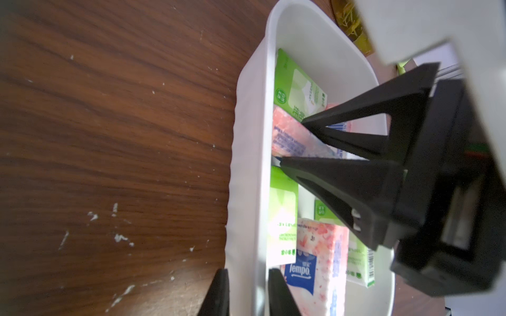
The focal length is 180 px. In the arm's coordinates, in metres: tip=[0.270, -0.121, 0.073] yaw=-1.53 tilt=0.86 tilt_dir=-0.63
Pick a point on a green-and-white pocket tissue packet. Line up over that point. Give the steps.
Green-and-white pocket tissue packet: pixel (283, 194)
Going straight down, the gripper lands at: (253, 272)
Offset right in the image ~ 0.044 m
Offset up in the image ~ 0.040 m
Image right, in the arm's axes = (cos(yaw), sin(yaw)) = (cos(-1.53), sin(-1.53)) = (0.041, -0.999)
Image up, in the arm's axes = (-sin(yaw), cos(yaw)) = (0.999, 0.041)
Move = offset right * image right + offset up * image up = 0.044 * (0.041, -0.999) + 0.040 * (0.999, 0.041) = (0.042, -0.042) m
Goal = tip + move = (0.270, -0.121) + (0.042, -0.042) = (0.312, -0.163) m
Length of the move = sqrt(0.042**2 + (-0.042)**2) = 0.059 m
Lined up before the move (within 0.02 m)? 0.059 >= 0.02, so no
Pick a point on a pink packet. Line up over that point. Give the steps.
Pink packet: pixel (315, 277)
Going straight down, the gripper lands at: (253, 272)
Offset right in the image ~ 0.069 m
Offset up in the image ~ -0.021 m
Image right, in the arm's axes = (cos(yaw), sin(yaw)) = (cos(-1.53), sin(-1.53)) = (0.041, -0.999)
Image up, in the arm's axes = (-sin(yaw), cos(yaw)) = (0.999, 0.041)
Move = offset right * image right + offset up * image up = 0.069 * (0.041, -0.999) + (-0.021) * (0.999, 0.041) = (-0.018, -0.070) m
Goal = tip + move = (0.270, -0.121) + (-0.018, -0.070) = (0.252, -0.191) m
Length of the move = sqrt((-0.018)**2 + (-0.070)**2) = 0.072 m
Lined up before the move (within 0.02 m)? 0.072 >= 0.02, so no
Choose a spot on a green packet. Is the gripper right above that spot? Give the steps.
Green packet: pixel (361, 255)
Going straight down, the gripper lands at: (253, 272)
Offset right in the image ~ 0.124 m
Offset up in the image ~ -0.011 m, after correcting for the viewing angle (in raw pixels, the point is above the landing spot)
Image right, in the arm's axes = (cos(yaw), sin(yaw)) = (cos(-1.53), sin(-1.53)) = (0.041, -0.999)
Image up, in the arm's axes = (-sin(yaw), cos(yaw)) = (0.999, 0.041)
Move = offset right * image right + offset up * image up = 0.124 * (0.041, -0.999) + (-0.011) * (0.999, 0.041) = (-0.006, -0.124) m
Goal = tip + move = (0.270, -0.121) + (-0.006, -0.124) = (0.264, -0.245) m
Length of the move = sqrt((-0.006)**2 + (-0.124)**2) = 0.124 m
Lined up (within 0.02 m)? 0.124 >= 0.02, so no
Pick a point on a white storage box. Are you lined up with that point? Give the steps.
White storage box: pixel (301, 31)
Going straight down, the gripper lands at: (253, 272)
Offset right in the image ~ 0.047 m
Offset up in the image ~ 0.166 m
Image right, in the arm's axes = (cos(yaw), sin(yaw)) = (cos(-1.53), sin(-1.53)) = (0.041, -0.999)
Image up, in the arm's axes = (-sin(yaw), cos(yaw)) = (0.999, 0.041)
Move = offset right * image right + offset up * image up = 0.047 * (0.041, -0.999) + 0.166 * (0.999, 0.041) = (0.168, -0.040) m
Goal = tip + move = (0.270, -0.121) + (0.168, -0.040) = (0.438, -0.161) m
Length of the move = sqrt(0.168**2 + (-0.040)**2) = 0.173 m
Lined up (within 0.02 m)? 0.173 >= 0.02, so no
